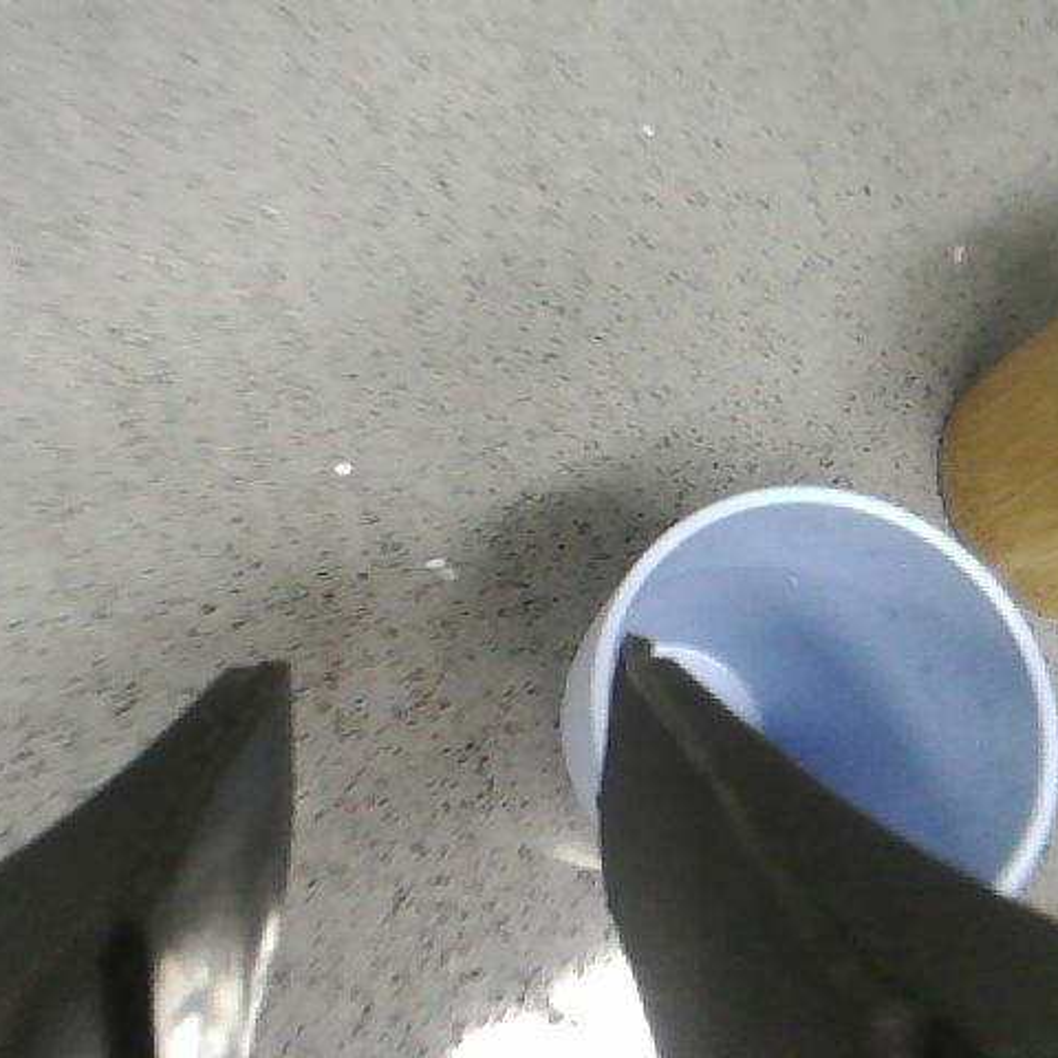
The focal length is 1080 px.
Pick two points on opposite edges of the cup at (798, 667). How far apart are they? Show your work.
Actual size ≈ 7.6 cm
Edge pixels: (591, 626), (1056, 718)
Size in the image = √((1056 − 591)² + (718 − 626)²) = 474 px
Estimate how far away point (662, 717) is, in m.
0.103
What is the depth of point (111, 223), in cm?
31.1
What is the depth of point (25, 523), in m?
0.287
